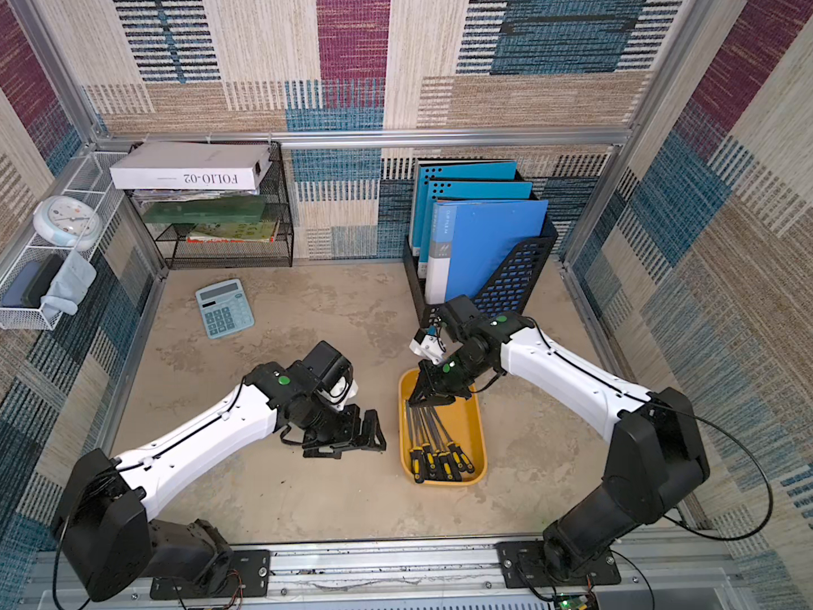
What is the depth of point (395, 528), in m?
0.80
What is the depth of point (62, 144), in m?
0.87
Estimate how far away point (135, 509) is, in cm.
40.1
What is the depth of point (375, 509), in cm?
81.7
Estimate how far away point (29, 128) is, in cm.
77.5
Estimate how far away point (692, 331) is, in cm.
83.1
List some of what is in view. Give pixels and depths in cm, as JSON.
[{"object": "white round clock", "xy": [68, 221], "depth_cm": 76.3}, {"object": "white folio box", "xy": [208, 164], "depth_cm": 83.9}, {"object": "green book on shelf", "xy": [236, 209], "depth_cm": 105.6}, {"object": "dark blue case in basket", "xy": [32, 279], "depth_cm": 66.5}, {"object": "black wire desk shelf", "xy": [214, 205], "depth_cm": 102.1}]
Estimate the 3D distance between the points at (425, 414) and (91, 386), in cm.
73.5
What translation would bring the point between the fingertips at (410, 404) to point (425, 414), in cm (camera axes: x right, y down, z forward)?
4.8, 5.0, 11.2
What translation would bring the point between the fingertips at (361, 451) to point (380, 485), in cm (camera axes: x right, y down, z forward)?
4.1, 9.5, 8.3
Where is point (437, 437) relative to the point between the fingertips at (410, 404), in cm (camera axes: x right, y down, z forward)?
6.9, 8.9, 8.1
